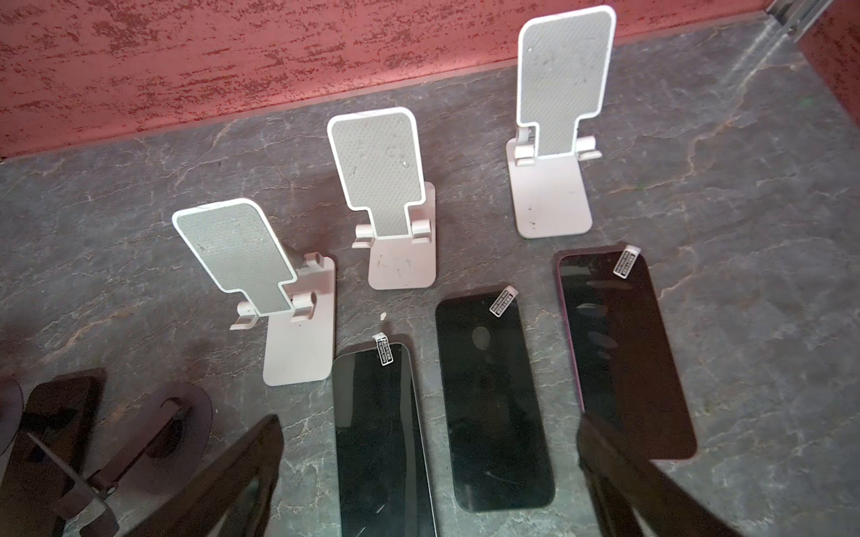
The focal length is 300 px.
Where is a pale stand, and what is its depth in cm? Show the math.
Location: (285, 282)
Edges: (230, 200), (326, 377)
Size in the image = sqrt((326 - 230)^2 + (377 - 200)^2) = 201 px
Physical size: about 15.6 cm
Distance = focal length * physical size / size in the image = 300 * 15.6 / 201 = 23.3 cm
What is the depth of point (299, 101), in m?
0.41
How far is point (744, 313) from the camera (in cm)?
23.7
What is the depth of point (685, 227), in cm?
26.8
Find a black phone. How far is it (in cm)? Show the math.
Location: (500, 455)
Edges: (445, 408), (536, 397)
Size in the image = sqrt((536 - 445)^2 + (408 - 397)^2) = 92 px
Physical size: about 7.1 cm
Distance = focal length * physical size / size in the image = 300 * 7.1 / 92 = 23.2 cm
